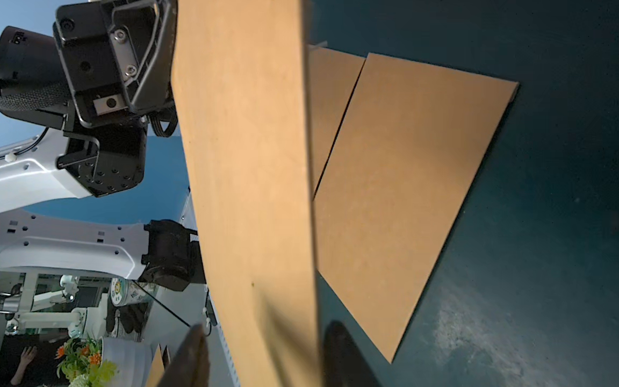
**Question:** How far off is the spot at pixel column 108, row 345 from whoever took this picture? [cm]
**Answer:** 82.8 cm

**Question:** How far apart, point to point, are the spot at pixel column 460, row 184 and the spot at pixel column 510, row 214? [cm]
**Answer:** 4.2 cm

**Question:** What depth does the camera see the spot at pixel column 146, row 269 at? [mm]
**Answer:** 517 mm

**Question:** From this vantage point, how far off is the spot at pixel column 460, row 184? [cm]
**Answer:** 31.0 cm

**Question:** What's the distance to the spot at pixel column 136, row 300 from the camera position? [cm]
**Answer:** 98.7 cm

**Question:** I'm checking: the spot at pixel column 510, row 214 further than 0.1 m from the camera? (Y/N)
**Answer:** Y

